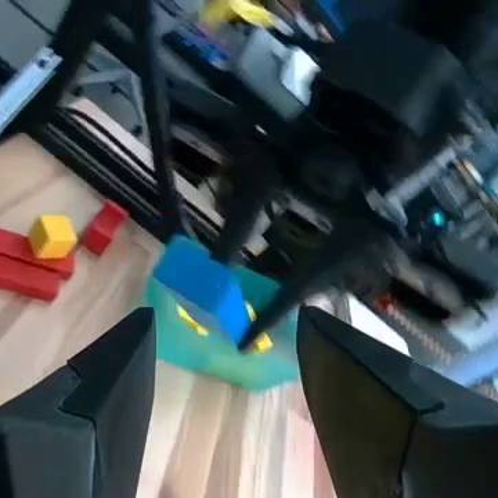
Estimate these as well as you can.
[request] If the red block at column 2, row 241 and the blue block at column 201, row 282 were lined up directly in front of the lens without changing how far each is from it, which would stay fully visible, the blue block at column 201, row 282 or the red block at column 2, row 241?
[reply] the blue block
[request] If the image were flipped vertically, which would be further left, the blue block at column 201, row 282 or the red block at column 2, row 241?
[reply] the red block
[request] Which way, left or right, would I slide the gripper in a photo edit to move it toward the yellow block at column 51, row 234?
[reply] left
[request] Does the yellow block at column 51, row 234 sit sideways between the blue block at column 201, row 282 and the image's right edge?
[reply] no
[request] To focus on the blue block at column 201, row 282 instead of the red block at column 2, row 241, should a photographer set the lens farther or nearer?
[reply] nearer
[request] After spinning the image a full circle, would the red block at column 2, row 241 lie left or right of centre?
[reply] left
